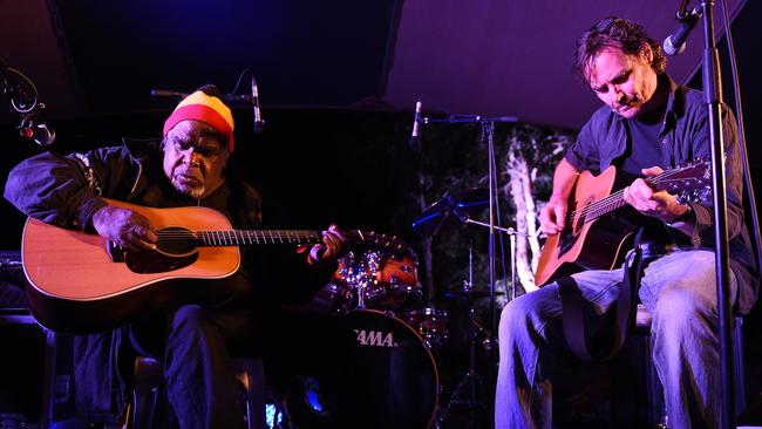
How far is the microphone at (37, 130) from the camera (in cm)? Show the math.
Edges: (21, 119), (52, 144)
Actual size across the line of sight ≈ 21.4 cm
Size in the image = √((52 − 21)² + (144 − 119)²) = 40 px
Focal length ≈ 610 px
Depth = focal length × actual size / size in the image = 610 × 21.4 / 40 = 326.4 cm
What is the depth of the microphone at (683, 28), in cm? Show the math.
Edges: (698, 1), (672, 56)
Actual size across the line of sight ≈ 20.5 cm
Size in the image = √((698 − 672)² + (56 − 1)²) = 61 px
Depth = focal length × actual size / size in the image = 610 × 20.5 / 61 = 205.0 cm
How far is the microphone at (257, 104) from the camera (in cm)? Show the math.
Edges: (254, 75), (259, 132)
Actual size across the line of sight ≈ 36.7 cm
Size in the image = √((259 − 254)² + (132 − 75)²) = 57 px
Depth = focal length × actual size / size in the image = 610 × 36.7 / 57 = 392.8 cm
